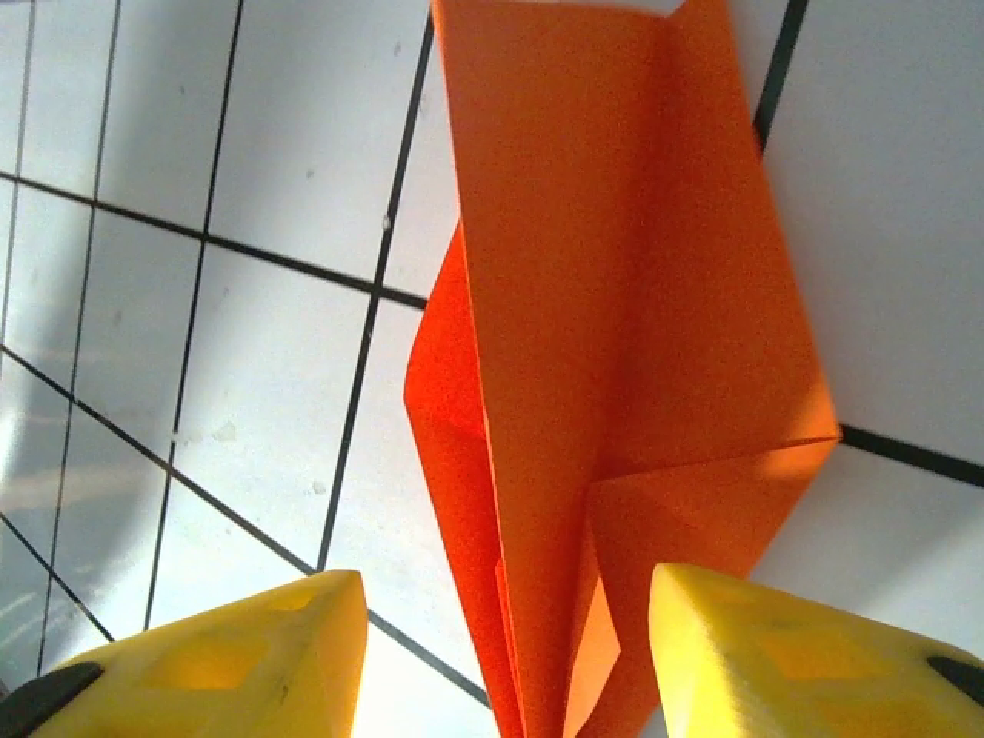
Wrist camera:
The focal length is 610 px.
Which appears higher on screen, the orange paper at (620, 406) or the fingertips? The orange paper at (620, 406).
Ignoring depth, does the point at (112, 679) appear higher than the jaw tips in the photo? No.
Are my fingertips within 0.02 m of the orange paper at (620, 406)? No.
